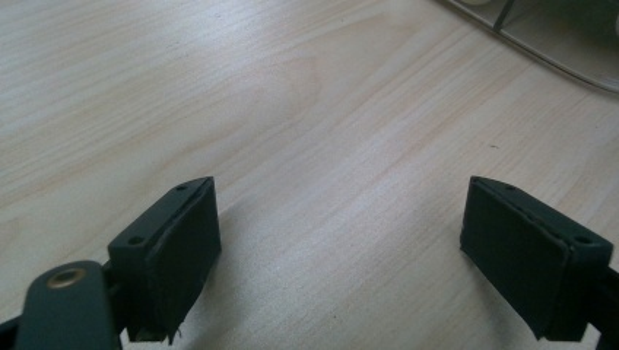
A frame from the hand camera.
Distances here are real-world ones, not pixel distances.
<question>How much distance lies between pixel (264,228) and pixel (374,330), point to point?</question>
<answer>Around 4.5 cm, point to point.</answer>
<question>Give me the range from the camera to pixel (298,57).</question>
<answer>It's roughly 14.5 cm from the lens.</answer>
<question>Give me the range from the camera to pixel (196,79).</question>
<answer>13.8 cm.</answer>
<question>Give me the range from the camera to pixel (559,75).</question>
<answer>Maybe 13.9 cm.</answer>
<question>How far does the camera sit from pixel (264,228)?</question>
<answer>It's roughly 10.5 cm from the lens.</answer>
<question>How far off is pixel (412,247) from whoever took this picture?</question>
<answer>10.2 cm, roughly.</answer>
<question>Range to pixel (190,218)?</question>
<answer>7.3 cm, roughly.</answer>
<question>depth of pixel (374,330)</question>
<answer>It's about 9.0 cm away.</answer>
